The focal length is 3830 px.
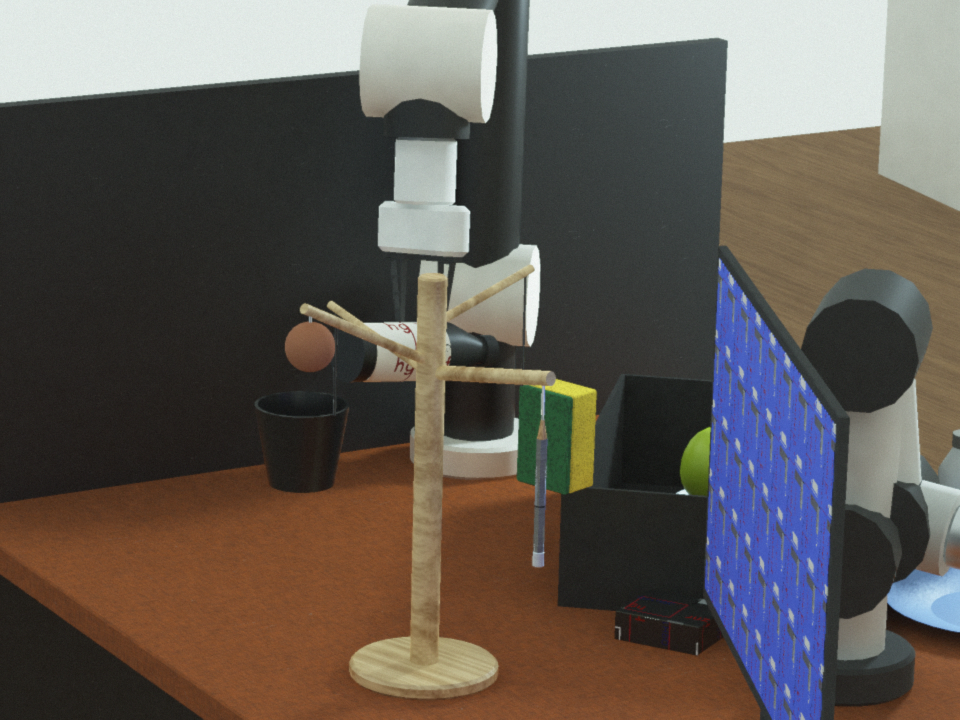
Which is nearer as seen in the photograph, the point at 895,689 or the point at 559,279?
the point at 895,689

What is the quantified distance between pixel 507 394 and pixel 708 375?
37.1 cm

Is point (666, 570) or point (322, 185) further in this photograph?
point (322, 185)

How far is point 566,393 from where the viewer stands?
3455mm

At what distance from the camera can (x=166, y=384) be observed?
3973mm

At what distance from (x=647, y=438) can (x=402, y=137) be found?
547mm

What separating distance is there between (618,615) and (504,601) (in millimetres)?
147

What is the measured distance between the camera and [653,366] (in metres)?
4.289

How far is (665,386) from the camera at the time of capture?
398.2cm

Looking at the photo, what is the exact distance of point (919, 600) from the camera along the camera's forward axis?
3662 mm

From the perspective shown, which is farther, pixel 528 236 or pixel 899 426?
pixel 528 236

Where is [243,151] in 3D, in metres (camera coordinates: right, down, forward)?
(-0.244, -0.215, 3.951)

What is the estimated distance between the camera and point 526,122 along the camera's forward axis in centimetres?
412.2

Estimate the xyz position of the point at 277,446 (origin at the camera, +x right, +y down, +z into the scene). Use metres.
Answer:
(-0.184, 0.079, 3.478)

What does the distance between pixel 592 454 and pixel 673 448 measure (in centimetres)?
52.4

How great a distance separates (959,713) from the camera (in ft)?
11.142

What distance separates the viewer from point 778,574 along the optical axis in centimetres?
300.4
